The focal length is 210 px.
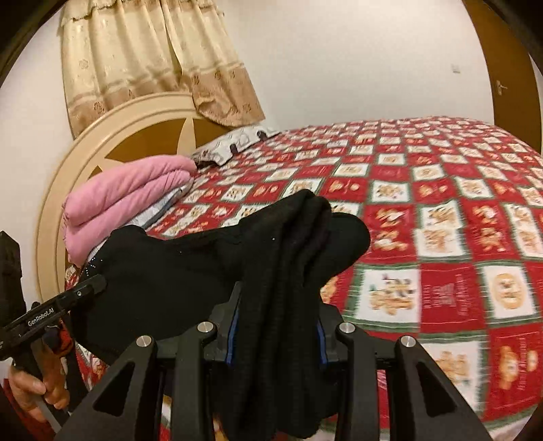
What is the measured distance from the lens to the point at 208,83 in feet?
3.847

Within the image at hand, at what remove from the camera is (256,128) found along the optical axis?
1.167 meters

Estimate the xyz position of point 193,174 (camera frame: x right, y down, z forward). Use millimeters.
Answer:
(-326, -241, 782)

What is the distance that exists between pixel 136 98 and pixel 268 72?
1.403m

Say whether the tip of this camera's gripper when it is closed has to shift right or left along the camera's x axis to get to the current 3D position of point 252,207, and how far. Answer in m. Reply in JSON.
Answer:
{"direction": "left", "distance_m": 0.048}

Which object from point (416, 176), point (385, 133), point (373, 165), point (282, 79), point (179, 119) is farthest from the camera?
point (282, 79)

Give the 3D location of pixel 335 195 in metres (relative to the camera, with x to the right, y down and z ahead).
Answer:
(0.123, -0.075, 0.397)

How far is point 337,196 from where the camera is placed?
15.46 inches

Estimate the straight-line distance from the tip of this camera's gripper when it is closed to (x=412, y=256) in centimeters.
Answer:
20.4

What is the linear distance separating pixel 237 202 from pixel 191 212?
151 millimetres

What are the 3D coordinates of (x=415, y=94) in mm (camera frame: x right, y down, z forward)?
(1301, -1269, 1250)

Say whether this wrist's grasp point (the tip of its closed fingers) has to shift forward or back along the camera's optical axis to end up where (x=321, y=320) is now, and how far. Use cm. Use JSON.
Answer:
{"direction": "back", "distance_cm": 4.8}

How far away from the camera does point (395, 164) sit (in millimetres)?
449

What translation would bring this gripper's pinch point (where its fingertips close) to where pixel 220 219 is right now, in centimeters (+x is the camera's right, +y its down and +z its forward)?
(-11.9, -6.7, 32.6)

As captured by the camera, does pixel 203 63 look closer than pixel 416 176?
No

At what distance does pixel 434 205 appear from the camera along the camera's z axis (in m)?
0.284

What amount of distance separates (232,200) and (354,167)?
324mm

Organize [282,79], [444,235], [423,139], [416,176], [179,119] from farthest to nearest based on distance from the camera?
[282,79], [179,119], [423,139], [416,176], [444,235]

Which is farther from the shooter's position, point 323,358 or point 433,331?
point 433,331

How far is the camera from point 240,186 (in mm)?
581

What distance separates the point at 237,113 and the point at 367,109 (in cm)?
118.8

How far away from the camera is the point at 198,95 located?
3.624 ft

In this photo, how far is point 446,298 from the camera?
16.0cm

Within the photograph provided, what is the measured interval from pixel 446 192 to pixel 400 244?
0.186 metres

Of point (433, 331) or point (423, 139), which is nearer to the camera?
point (433, 331)

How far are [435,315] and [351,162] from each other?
1.481 ft

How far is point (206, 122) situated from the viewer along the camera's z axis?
1.205 meters
